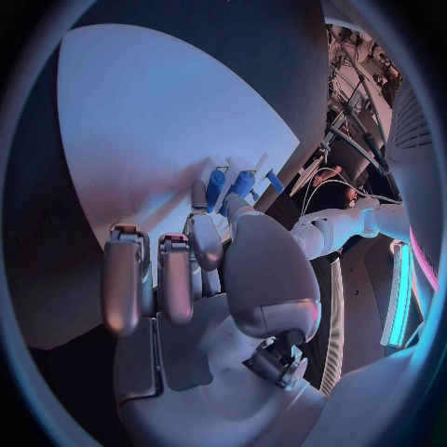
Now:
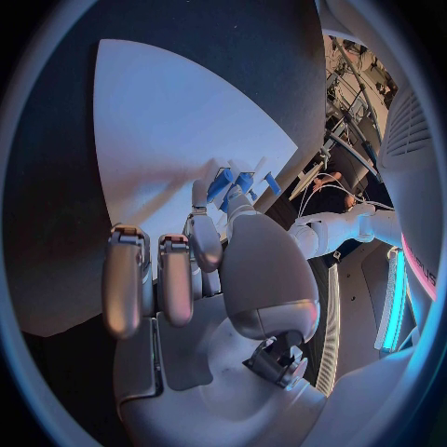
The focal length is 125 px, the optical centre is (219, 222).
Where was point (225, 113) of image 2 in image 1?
[221, 102]
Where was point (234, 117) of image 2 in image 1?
[231, 108]
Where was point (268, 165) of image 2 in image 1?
[270, 161]
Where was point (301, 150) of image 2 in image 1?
[303, 144]
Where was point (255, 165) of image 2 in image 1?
[256, 162]
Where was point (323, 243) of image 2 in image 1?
[329, 242]
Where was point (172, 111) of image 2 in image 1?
[154, 102]
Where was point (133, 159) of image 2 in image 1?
[111, 166]
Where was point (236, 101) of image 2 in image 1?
[232, 87]
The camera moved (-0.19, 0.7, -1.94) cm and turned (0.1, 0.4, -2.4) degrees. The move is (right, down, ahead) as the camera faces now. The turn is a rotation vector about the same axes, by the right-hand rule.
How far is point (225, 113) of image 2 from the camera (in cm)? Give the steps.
In image 1: (221, 102)
Lens distortion: too large to triangulate
Estimated depth: about 10.1 cm
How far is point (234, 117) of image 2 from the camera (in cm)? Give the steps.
In image 1: (231, 108)
Lens distortion: too large to triangulate
Estimated depth: about 11.0 cm
